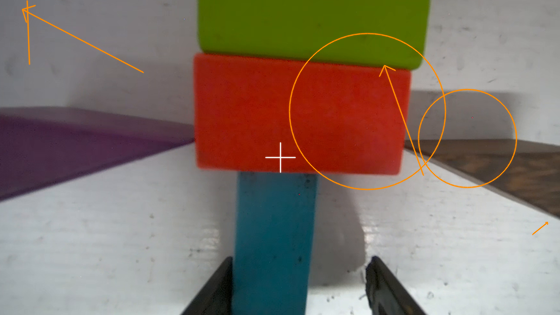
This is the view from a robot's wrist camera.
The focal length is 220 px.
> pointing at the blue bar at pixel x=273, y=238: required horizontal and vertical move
0.4 inches left; 0.9 inches up
